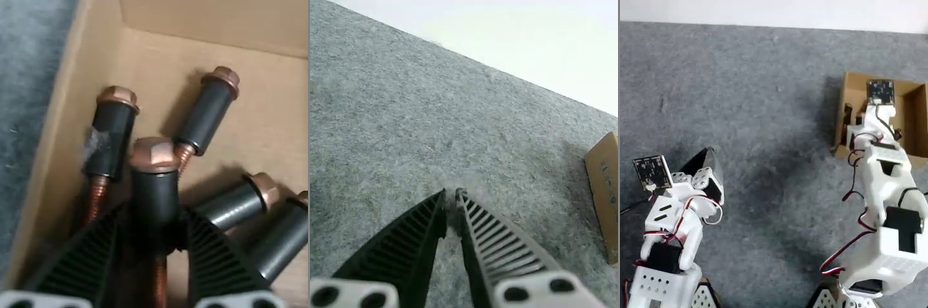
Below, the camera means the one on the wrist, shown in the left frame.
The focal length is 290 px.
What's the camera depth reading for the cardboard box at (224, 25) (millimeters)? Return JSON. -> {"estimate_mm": 151}
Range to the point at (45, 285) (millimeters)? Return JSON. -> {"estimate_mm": 79}
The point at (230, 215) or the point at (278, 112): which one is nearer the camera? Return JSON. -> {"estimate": "point at (230, 215)"}
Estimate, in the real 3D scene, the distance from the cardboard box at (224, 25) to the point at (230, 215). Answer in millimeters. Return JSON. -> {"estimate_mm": 97}
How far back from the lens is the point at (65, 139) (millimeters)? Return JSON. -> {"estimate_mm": 107}
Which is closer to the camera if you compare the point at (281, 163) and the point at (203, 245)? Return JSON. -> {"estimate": "point at (203, 245)"}
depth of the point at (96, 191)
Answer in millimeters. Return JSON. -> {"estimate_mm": 131}
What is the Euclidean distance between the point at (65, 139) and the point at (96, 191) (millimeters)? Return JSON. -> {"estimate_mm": 33}
